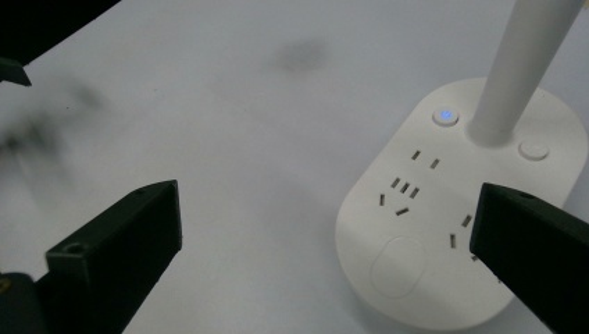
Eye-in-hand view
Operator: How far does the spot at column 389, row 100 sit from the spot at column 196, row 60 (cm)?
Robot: Around 24.2 centimeters, point to point.
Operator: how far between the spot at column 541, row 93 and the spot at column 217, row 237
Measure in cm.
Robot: 24.6 centimeters or so.
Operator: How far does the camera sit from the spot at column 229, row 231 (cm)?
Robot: Around 23.4 centimeters.
